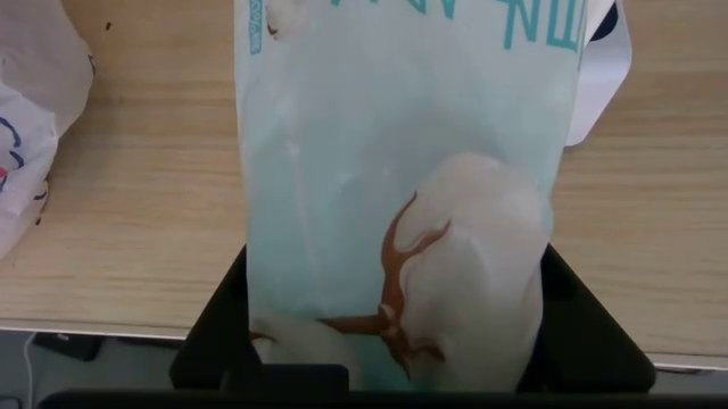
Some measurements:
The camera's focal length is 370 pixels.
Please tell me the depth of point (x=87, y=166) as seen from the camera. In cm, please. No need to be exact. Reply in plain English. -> Measured from the camera, point (x=87, y=166) is 21 cm away.
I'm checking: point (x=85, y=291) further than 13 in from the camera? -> No.
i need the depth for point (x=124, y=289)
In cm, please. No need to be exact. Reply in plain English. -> Relative to the camera, point (x=124, y=289) sits at a depth of 19 cm.
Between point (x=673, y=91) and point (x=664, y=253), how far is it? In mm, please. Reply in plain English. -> The direct distance between point (x=664, y=253) and point (x=673, y=91) works out to 88 mm.
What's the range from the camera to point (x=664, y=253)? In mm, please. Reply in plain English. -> From the viewpoint of this photo, point (x=664, y=253) is 167 mm away.
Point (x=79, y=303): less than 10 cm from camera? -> No.
